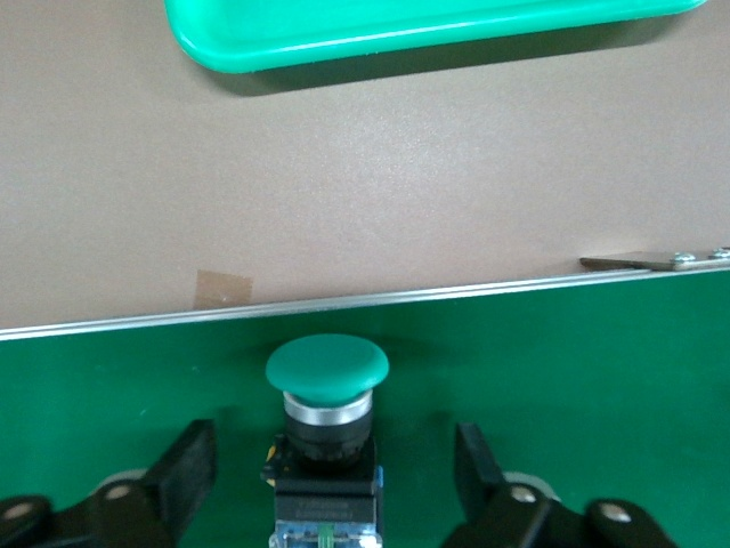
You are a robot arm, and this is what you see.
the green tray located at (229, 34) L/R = left
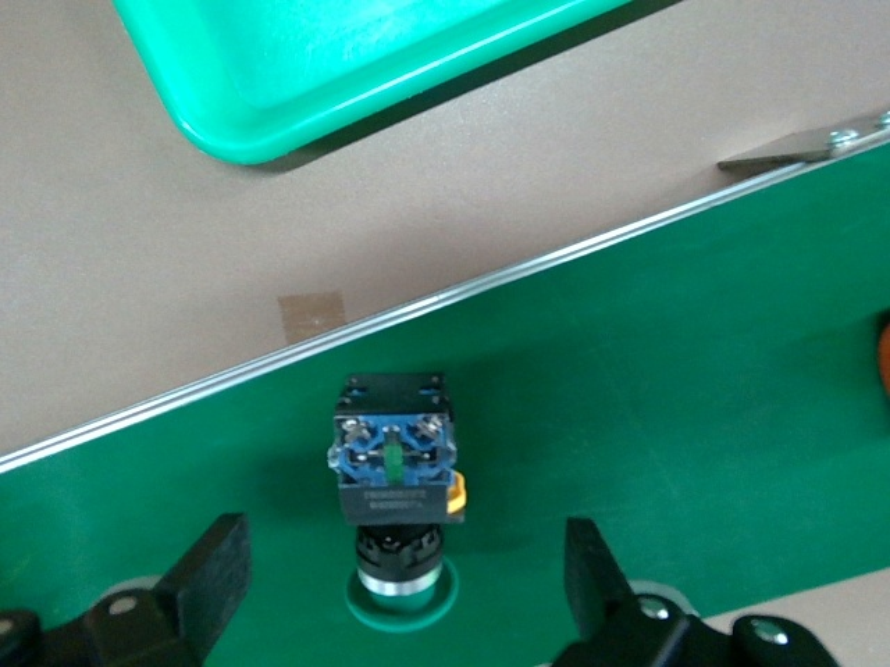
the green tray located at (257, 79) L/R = left
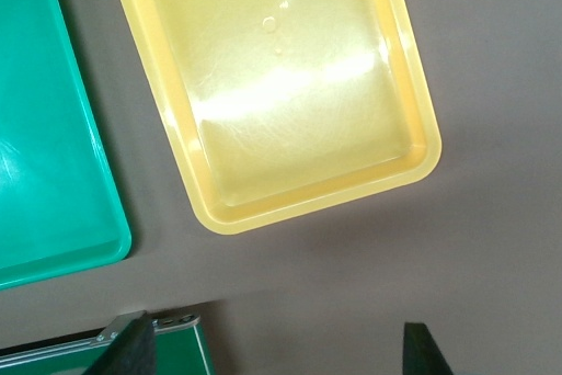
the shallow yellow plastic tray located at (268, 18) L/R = left
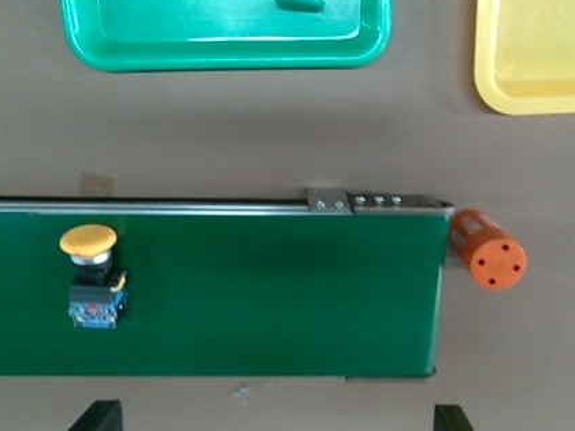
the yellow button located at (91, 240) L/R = left
